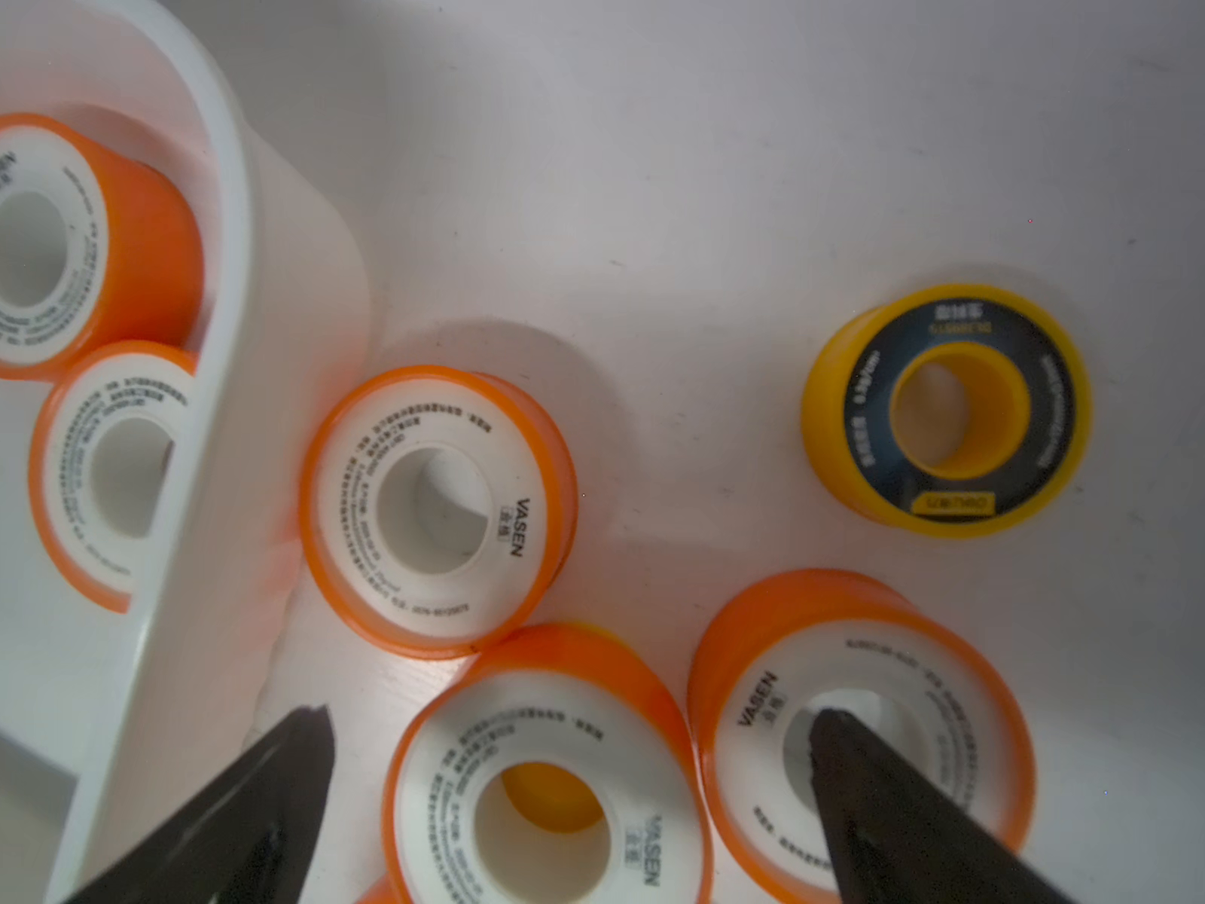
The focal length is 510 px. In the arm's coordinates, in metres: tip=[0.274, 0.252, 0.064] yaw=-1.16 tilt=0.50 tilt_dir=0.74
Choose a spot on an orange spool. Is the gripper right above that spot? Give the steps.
Orange spool: at (59, 255)
Spot straight below the gripper: (573, 700)
Error right in the image: about -0.156 m
Error up in the image: about 0.104 m
Image right, in the arm's axes = (cos(yaw), sin(yaw)) = (cos(-1.16), sin(-1.16)) = (0.399, -0.917)
Image up, in the arm's axes = (-sin(yaw), cos(yaw)) = (0.917, 0.399)
Move = error right * image right + error up * image up = -0.156 * (0.399, -0.917) + 0.104 * (0.917, 0.399) = (0.033, 0.185) m
Goal = tip + move = (0.274, 0.252) + (0.033, 0.185) = (0.307, 0.437) m
Length of the move = sqrt(0.033^2 + 0.185^2) = 0.188 m
Lined up (within 0.02 m)? 0.188 >= 0.02, so no
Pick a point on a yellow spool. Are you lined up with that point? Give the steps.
Yellow spool: at (963, 487)
Spot straight below the gripper: (573, 700)
Error right in the image: about 0.088 m
Error up in the image: about 0.044 m
Image right, in the arm's axes = (cos(yaw), sin(yaw)) = (cos(-1.16), sin(-1.16)) = (0.399, -0.917)
Image up, in the arm's axes = (-sin(yaw), cos(yaw)) = (0.917, 0.399)
Move = error right * image right + error up * image up = 0.088 * (0.399, -0.917) + 0.044 * (0.917, 0.399) = (0.075, -0.063) m
Goal = tip + move = (0.274, 0.252) + (0.075, -0.063) = (0.349, 0.189) m
Length of the move = sqrt(0.075^2 + (-0.063)^2) = 0.098 m
Lined up (within 0.02 m)? 0.098 >= 0.02, so no
